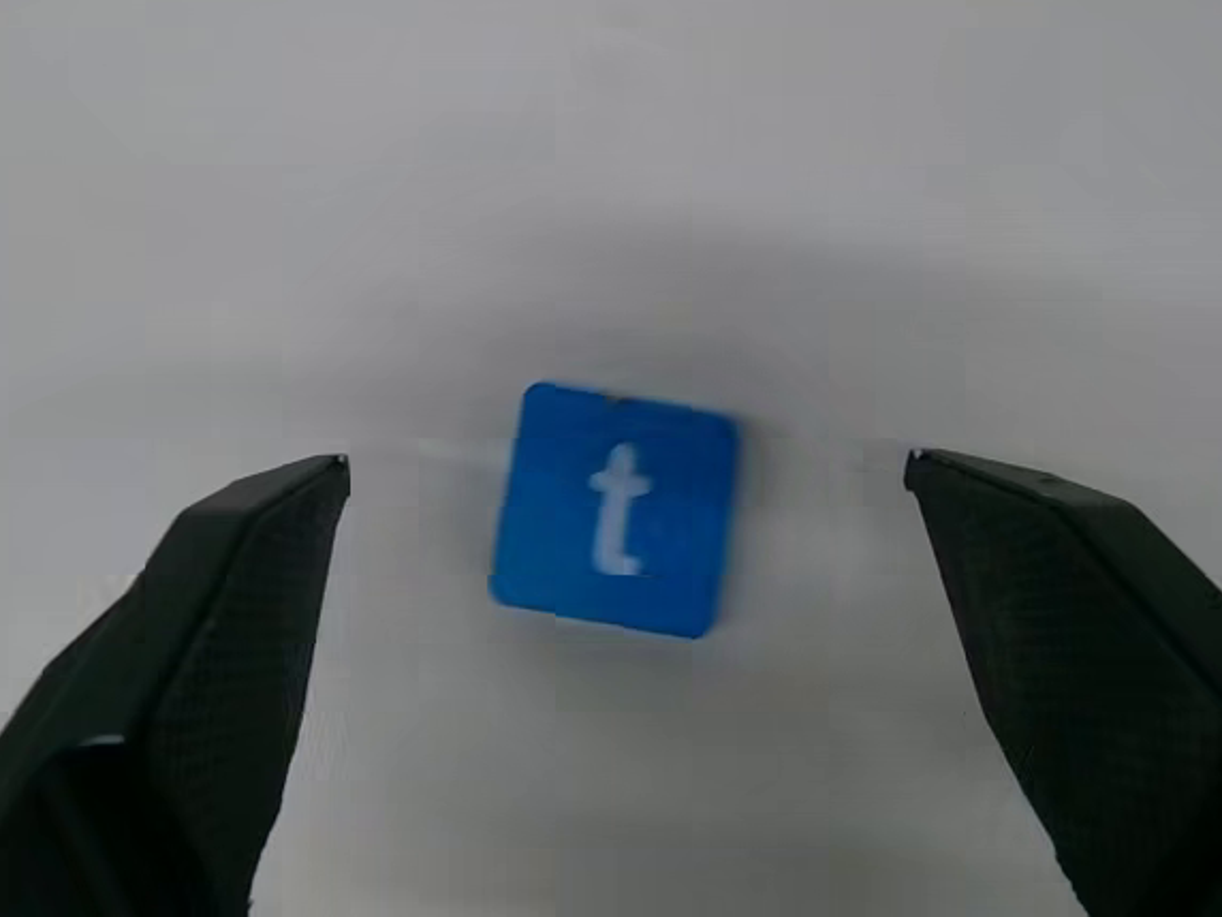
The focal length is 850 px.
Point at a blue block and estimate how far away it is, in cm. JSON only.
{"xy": [614, 522], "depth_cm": 11.6}
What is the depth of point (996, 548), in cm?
8.4
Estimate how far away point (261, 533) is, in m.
0.075
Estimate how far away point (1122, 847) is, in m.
0.065
